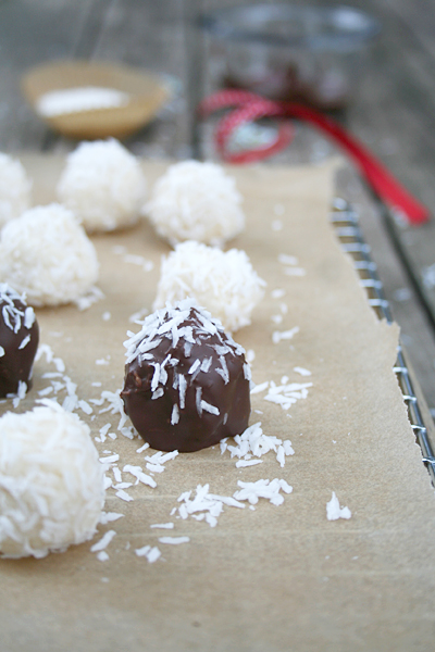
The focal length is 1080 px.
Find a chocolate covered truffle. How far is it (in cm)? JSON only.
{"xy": [185, 380], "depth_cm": 28.2}
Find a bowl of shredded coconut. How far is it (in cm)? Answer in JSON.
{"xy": [94, 98], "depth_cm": 48.8}
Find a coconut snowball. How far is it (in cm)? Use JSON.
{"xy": [211, 281], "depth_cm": 32.9}
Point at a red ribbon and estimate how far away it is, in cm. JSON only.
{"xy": [284, 138], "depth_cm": 49.6}
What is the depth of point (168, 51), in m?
0.622
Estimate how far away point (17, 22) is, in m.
0.661
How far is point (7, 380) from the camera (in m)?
0.301
